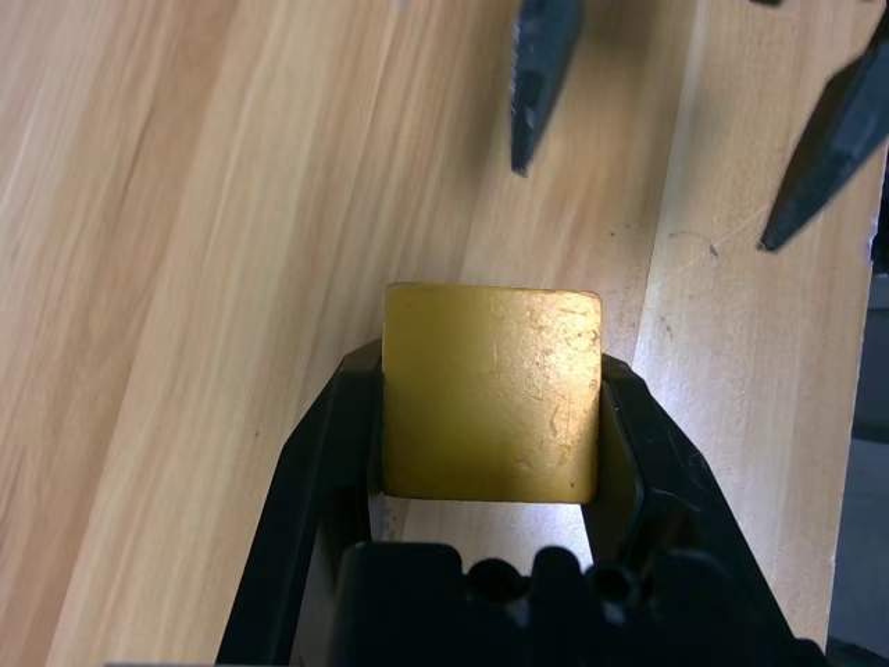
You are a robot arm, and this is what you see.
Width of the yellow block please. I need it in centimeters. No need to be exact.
4
